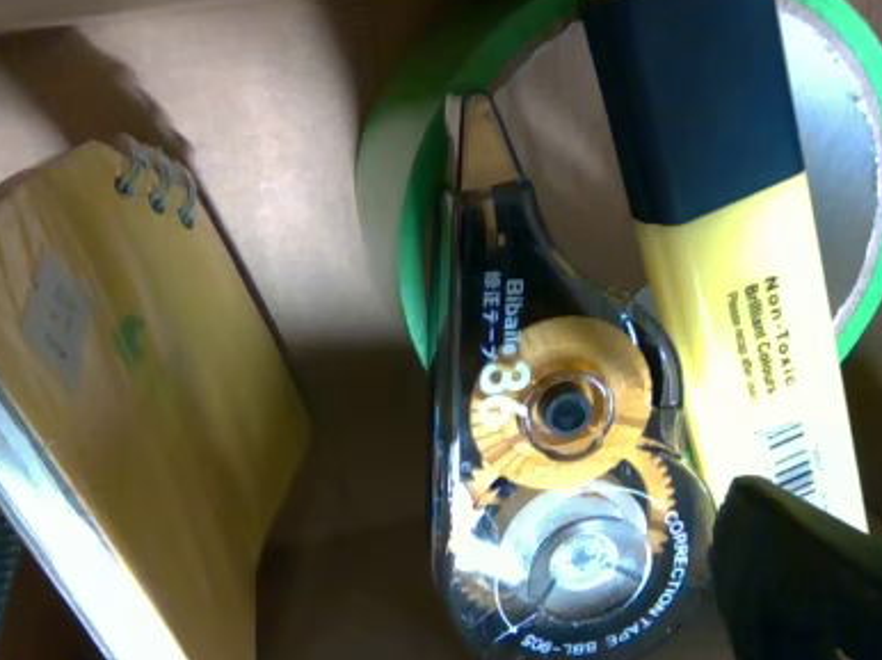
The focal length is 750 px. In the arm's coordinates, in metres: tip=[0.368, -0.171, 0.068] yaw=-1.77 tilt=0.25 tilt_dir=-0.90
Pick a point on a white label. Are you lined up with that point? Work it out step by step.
White label: at (60, 311)
Spot straight below the gripper: (298, 312)
Gap right in the picture ≈ -0.036 m
Gap up in the picture ≈ 0.025 m
Picture right, in the arm's axes = (cos(yaw), sin(yaw)) = (cos(-1.77), sin(-1.77)) = (-0.198, -0.980)
Picture up, in the arm's axes = (-sin(yaw), cos(yaw)) = (0.980, -0.198)
Move = gap right · picture right + gap up · picture up = -0.036 · (-0.198, -0.980) + 0.025 · (0.980, -0.198) = (0.032, 0.030) m
New position = tip + move = (0.368, -0.171) + (0.032, 0.030) = (0.400, -0.141) m
Distance to move = √(0.032² + 0.030²) = 0.044 m
Lined up (within 0.02 m)? 0.044 ≥ 0.02, so no
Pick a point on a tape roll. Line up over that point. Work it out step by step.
Tape roll: at (506, 49)
Spot straight below the gripper: (298, 312)
Gap right in the picture ≈ 0.024 m
Gap up in the picture ≈ 0.058 m
Picture right, in the arm's axes = (cos(yaw), sin(yaw)) = (cos(-1.77), sin(-1.77)) = (-0.198, -0.980)
Picture up, in the arm's axes = (-sin(yaw), cos(yaw)) = (0.980, -0.198)
Move = gap right · picture right + gap up · picture up = 0.024 · (-0.198, -0.980) + 0.058 · (0.980, -0.198) = (0.052, -0.035) m
New position = tip + move = (0.368, -0.171) + (0.052, -0.035) = (0.420, -0.206) m
Distance to move = √(0.052² + (-0.035)²) = 0.063 m
Lined up before the move (within 0.02 m)? 0.063 ≥ 0.02, so no
